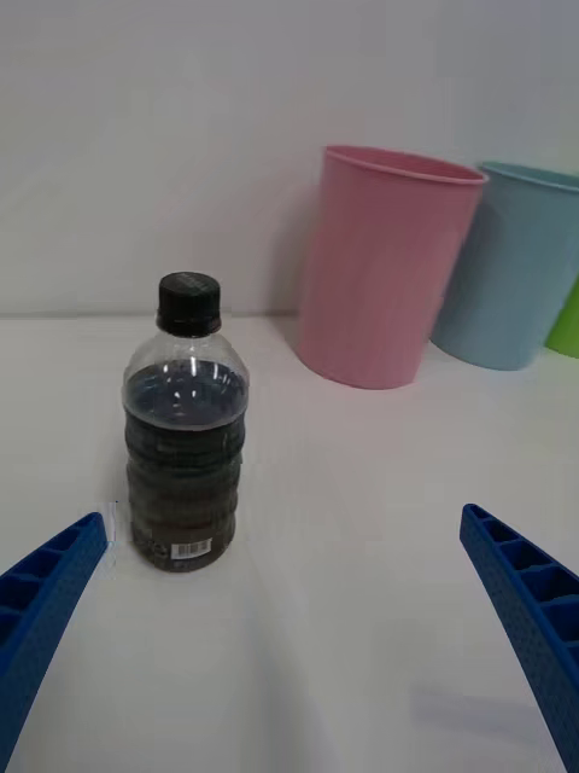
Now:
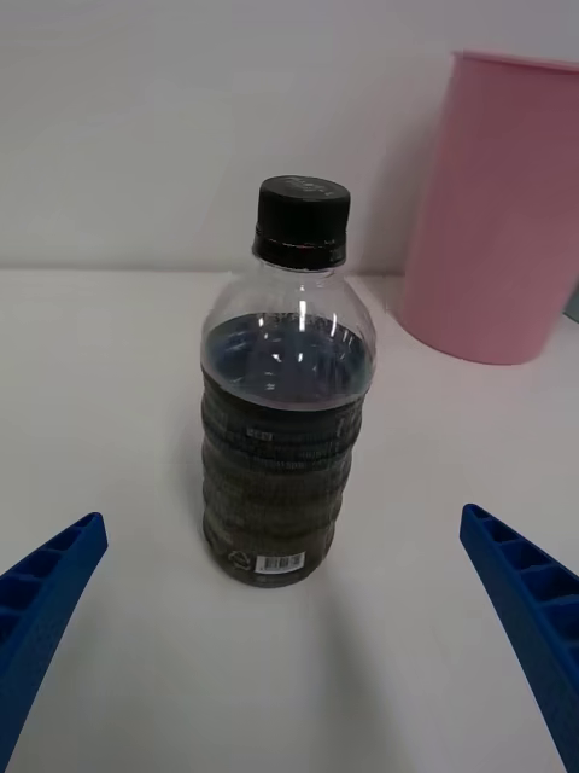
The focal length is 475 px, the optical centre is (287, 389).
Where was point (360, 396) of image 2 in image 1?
[237, 417]
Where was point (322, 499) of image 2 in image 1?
[218, 495]
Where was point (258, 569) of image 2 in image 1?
[173, 556]
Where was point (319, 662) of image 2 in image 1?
[222, 619]
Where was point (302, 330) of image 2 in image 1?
[194, 375]
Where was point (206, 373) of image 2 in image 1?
[127, 409]
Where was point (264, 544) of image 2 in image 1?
[177, 534]
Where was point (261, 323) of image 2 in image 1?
[165, 369]
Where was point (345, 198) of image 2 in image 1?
[216, 290]
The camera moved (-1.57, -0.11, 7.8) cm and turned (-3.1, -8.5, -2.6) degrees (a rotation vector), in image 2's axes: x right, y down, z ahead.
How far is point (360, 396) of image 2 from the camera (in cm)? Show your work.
In image 1: (237, 417)
Lens distortion: small
Corrected for the turn = (237, 417) rotated by (3.1, 8.5, 2.6) degrees = (307, 390)
Shift in x = 307 - 360 = -53 px
Pixels from centre = 307 - 287 = 20 px
Depth = (focal length · move right - pixels from centre · move ahead) / shift = (475 · (-1.57) - 20 · 7.8) / (-53) = (-745.75 - 156) / (-53) = -901.75 / (-53) = 17.0 cm
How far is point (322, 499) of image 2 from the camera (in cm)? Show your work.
In image 1: (218, 495)
Lens distortion: small
Corrected for the turn = (218, 495) rotated by (3.1, 8.5, 2.6) degrees = (285, 466)
Shift in x = 285 - 322 = -37 px
Pixels from centre = 285 - 287 = -2 px
Depth = (focal length · move right - pixels from centre · move ahead) / shift = (475 · (-1.57) - (-2) · 7.8) / (-37) = (-745.75 - (-15.6)) / (-37) = -730.15 / (-37) = 19.7 cm
